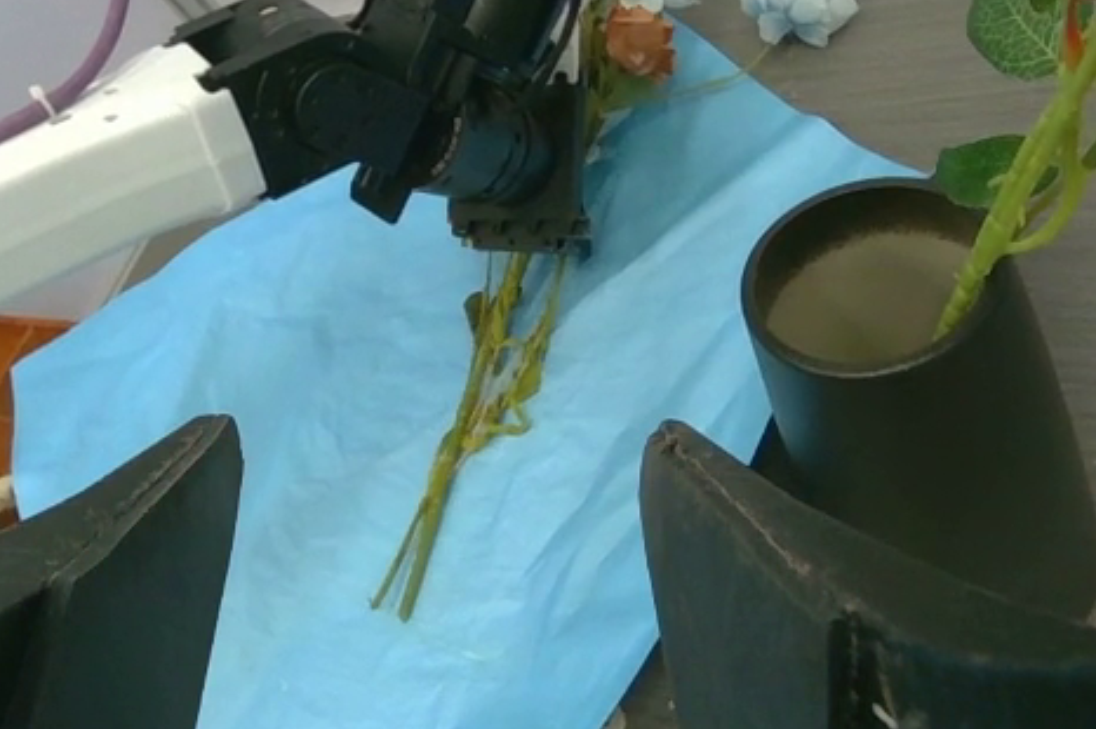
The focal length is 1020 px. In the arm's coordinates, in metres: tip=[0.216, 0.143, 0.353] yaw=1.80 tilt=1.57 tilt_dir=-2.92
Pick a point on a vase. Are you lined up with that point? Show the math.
Vase: at (918, 440)
Where the gripper would land if lowered vertically: below the image
Offset right in the image ≈ 0.060 m
Offset up in the image ≈ 0.072 m
Image right, in the arm's axes = (cos(yaw), sin(yaw)) = (cos(1.80), sin(1.80)) = (-0.227, 0.974)
Image up, in the arm's axes = (-sin(yaw), cos(yaw)) = (-0.974, -0.227)
Move = offset right × image right + offset up × image up = 0.060 × (-0.227, 0.974) + 0.072 × (-0.974, -0.227) = (-0.084, 0.042) m
Goal = tip + move = (0.216, 0.143) + (-0.084, 0.042) = (0.132, 0.185) m
Length of the move = √((-0.084)² + 0.042²) = 0.094 m
Lined up (within 0.02 m)? 0.094 ≥ 0.02, so no
